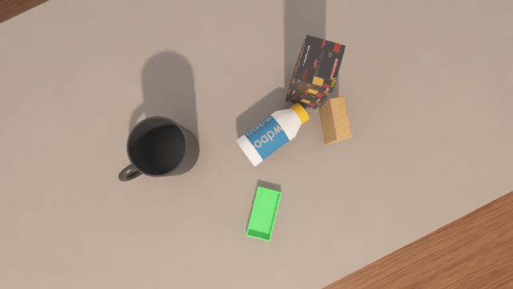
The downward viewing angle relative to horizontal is 86 degrees.
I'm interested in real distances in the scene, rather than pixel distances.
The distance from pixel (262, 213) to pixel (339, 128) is 18 cm.
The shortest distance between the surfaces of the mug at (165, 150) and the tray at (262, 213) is 10 cm.
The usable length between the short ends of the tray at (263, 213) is 7 cm.
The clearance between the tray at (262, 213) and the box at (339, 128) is 10 cm.
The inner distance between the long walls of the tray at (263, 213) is 3 cm.
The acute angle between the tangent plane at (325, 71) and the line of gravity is 90 degrees.
